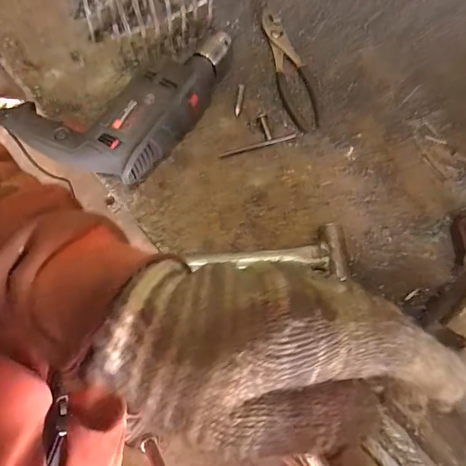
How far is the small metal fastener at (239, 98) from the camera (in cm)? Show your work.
Edges: (242, 84), (236, 117)
Actual size across the view ≈ 4.7 cm
Size in the image = √((242 - 236)² + (117 - 84)²) = 34 px
Focal length ≈ 400 px
Depth = focal length × actual size / size in the image = 400 × 4.7 / 34 = 55.3 cm
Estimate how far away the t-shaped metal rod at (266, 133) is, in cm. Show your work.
Edges: (219, 155), (297, 133)
Actual size across the view ≈ 11.0 cm
Size in the image = √((297 - 219)² + (155 - 133)²) = 81 px
Depth = focal length × actual size / size in the image = 400 × 11.0 / 81 = 54.3 cm
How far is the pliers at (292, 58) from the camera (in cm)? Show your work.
Edges: (267, 11), (315, 129)
Actual size across the view ≈ 18.4 cm
Size in the image = √((315 - 267)² + (129 - 11)²) = 127 px
Depth = focal length × actual size / size in the image = 400 × 18.4 / 127 = 58.0 cm
